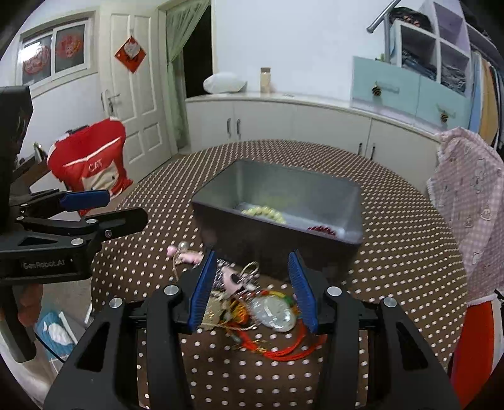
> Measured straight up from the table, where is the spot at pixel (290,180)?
5.1cm
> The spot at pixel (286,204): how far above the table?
1.9cm
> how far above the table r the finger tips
5.1cm
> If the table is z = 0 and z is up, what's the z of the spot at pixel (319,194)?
4.3cm
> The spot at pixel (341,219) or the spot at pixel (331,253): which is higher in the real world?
the spot at pixel (331,253)
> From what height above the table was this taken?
15.7cm
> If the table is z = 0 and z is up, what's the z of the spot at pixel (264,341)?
0.0cm
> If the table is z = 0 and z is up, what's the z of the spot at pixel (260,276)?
0.0cm
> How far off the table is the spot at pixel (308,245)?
5.6cm
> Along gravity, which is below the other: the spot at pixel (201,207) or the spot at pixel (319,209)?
the spot at pixel (319,209)
